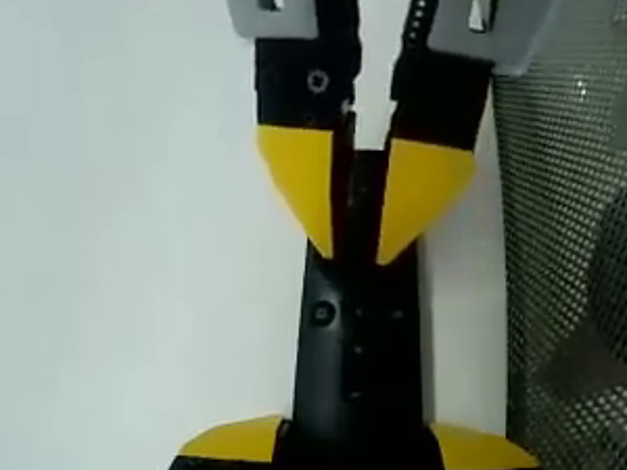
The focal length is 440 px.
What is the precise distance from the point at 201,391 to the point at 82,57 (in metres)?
0.229

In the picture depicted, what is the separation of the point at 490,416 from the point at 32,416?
16.4cm

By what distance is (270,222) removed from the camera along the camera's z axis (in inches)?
6.70

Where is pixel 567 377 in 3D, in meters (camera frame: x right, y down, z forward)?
(0.088, 0.053, 0.132)

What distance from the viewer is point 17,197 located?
0.616 feet

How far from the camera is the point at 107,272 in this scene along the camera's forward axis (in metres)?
0.163

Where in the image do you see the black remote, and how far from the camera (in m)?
[354, 427], 0.119 m

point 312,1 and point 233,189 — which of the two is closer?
point 312,1

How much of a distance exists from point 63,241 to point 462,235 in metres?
0.167

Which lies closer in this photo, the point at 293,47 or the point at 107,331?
the point at 293,47

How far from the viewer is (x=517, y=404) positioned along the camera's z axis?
131 millimetres

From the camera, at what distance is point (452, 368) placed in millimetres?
135

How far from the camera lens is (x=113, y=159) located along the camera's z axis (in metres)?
0.194

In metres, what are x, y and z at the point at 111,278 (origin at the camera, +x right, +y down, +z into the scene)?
(-0.080, 0.018, 0.162)

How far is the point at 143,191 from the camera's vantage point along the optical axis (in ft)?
0.600

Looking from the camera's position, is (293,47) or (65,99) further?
(65,99)

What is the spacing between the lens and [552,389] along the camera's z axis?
131 millimetres

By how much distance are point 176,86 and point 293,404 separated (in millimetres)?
170
